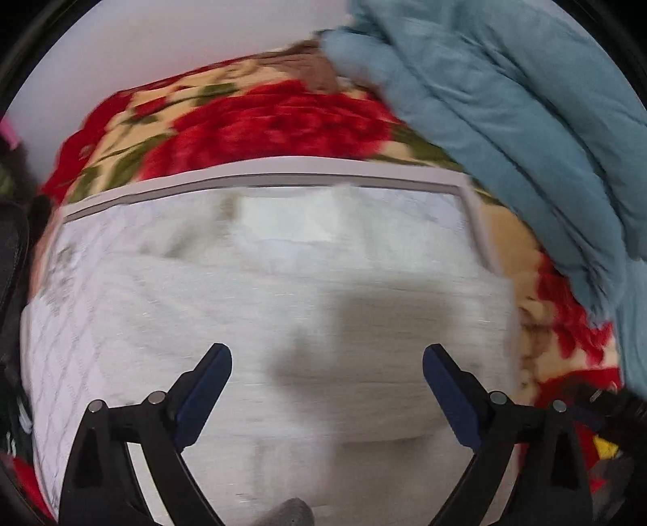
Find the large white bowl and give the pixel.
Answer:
I can't tell, because I don't see any large white bowl.
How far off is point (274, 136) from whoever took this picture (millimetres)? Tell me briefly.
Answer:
Point (274, 136) has a depth from the camera of 352 mm.
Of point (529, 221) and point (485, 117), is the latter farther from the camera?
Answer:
No
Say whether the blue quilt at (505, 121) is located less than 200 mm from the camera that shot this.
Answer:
No
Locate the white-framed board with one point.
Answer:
(259, 172)
